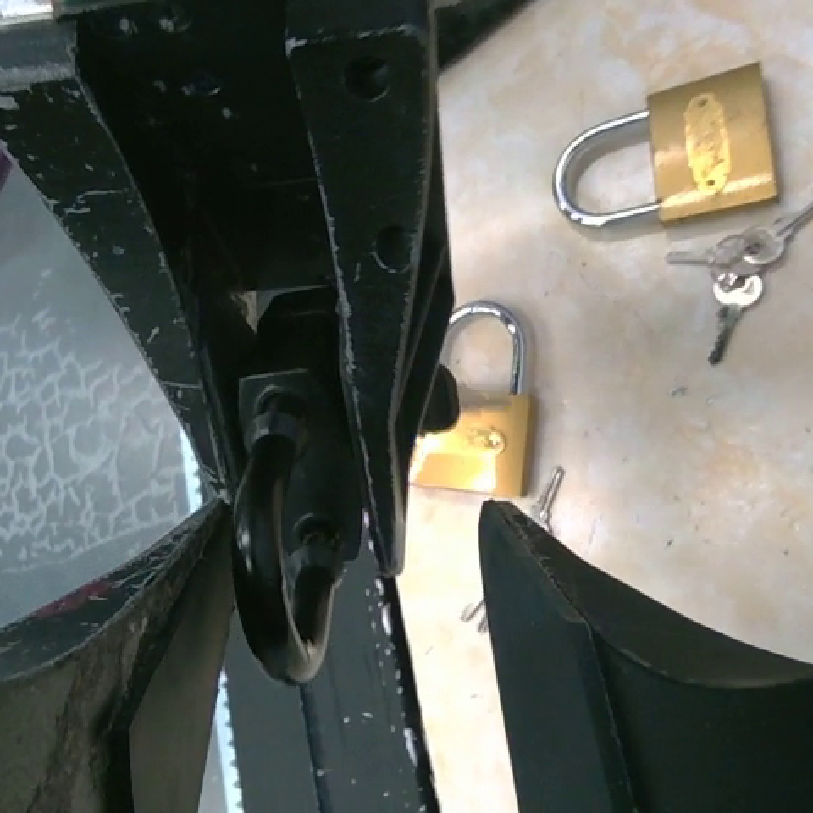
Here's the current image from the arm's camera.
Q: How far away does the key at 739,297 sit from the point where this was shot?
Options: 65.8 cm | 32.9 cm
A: 32.9 cm
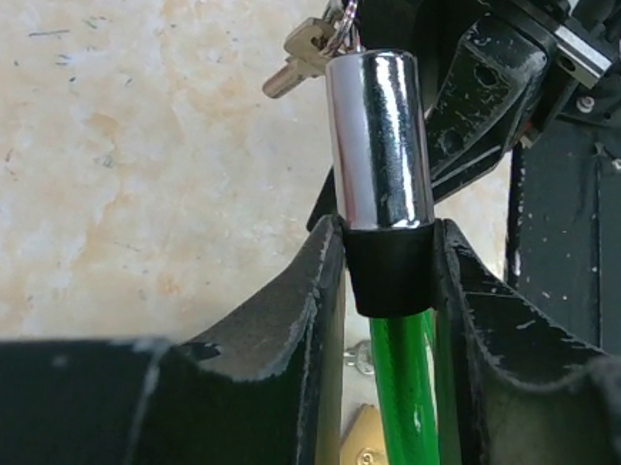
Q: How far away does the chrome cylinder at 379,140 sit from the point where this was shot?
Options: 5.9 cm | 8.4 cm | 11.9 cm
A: 11.9 cm
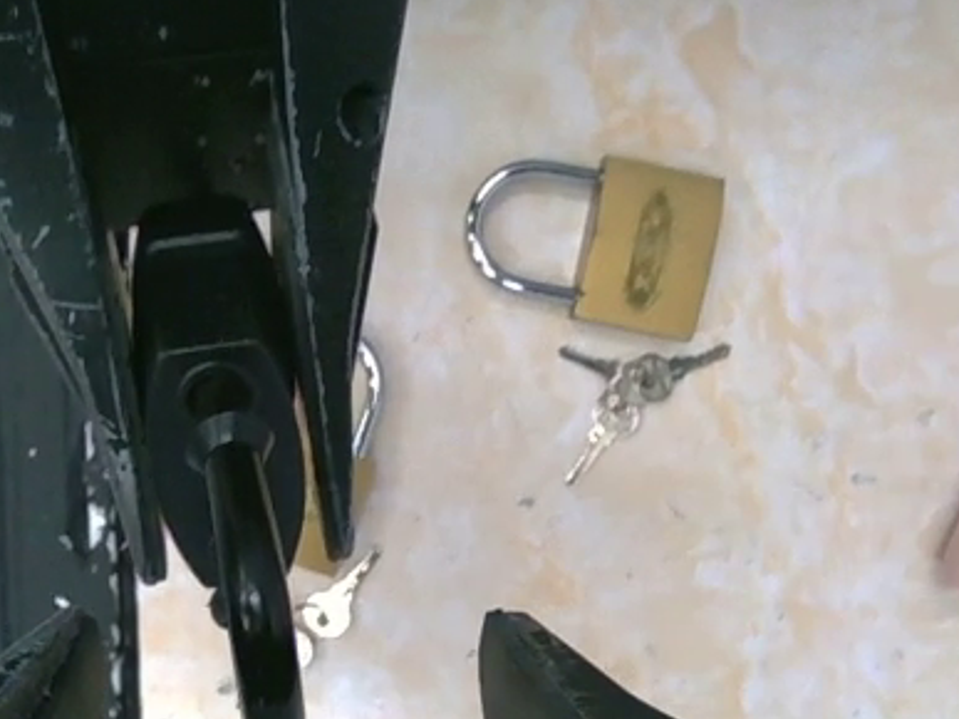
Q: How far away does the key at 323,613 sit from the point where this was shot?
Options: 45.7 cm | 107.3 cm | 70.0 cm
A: 45.7 cm
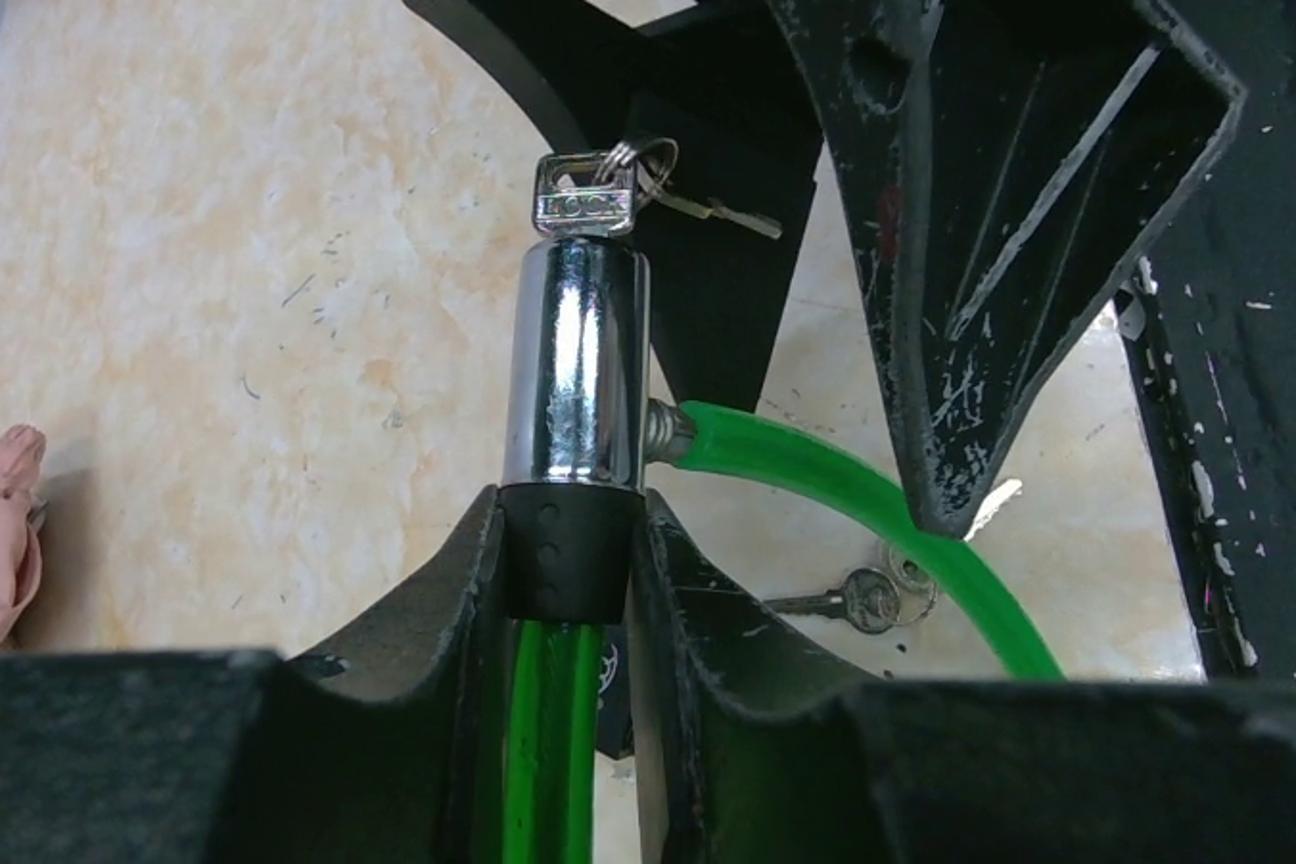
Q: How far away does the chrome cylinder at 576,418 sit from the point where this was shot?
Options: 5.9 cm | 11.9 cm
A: 11.9 cm
